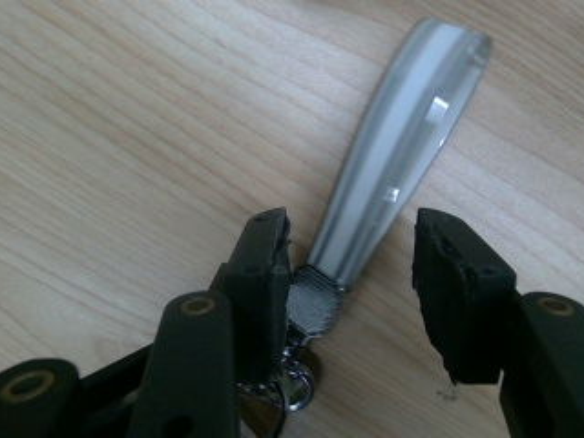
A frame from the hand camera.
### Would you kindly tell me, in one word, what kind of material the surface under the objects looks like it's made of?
Wood

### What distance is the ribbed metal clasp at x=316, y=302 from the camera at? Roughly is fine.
about 0.11 m

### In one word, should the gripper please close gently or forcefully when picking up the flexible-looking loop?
Gently

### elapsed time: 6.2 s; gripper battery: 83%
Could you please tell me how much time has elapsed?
6.2 seconds

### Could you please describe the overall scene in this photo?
Two black gripper fingers reach in from the bottom of the view, on either side of a looped strap that looks pale and glossy. The strap is joined to a textured silver metal clasp with metal rings below it. Everything is seen against a light surface with a wood-grain pattern.

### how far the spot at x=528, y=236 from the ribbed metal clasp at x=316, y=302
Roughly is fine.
about 0.07 m

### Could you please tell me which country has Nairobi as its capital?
Kenya

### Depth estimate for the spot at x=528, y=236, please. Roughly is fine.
about 0.11 m

